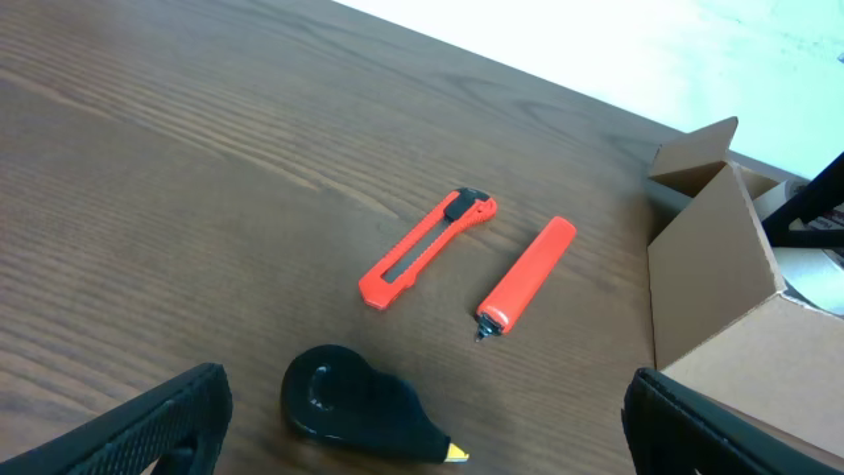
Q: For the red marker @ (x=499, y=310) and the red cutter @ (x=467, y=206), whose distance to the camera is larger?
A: the red cutter
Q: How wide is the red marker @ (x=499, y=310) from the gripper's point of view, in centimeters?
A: 2.2 centimeters
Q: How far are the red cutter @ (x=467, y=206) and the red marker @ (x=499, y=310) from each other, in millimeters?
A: 100 millimeters
